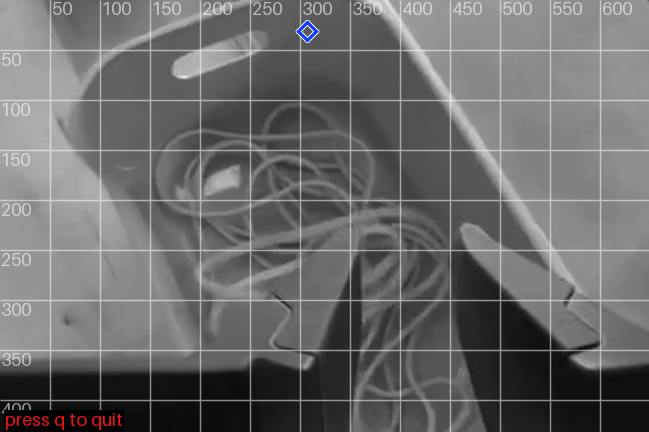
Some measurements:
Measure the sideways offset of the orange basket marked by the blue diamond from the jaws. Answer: left: 3.1 cm
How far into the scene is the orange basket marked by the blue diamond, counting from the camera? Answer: 18.6 cm
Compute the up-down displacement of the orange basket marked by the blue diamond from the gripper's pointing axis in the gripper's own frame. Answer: up: 3.3 cm
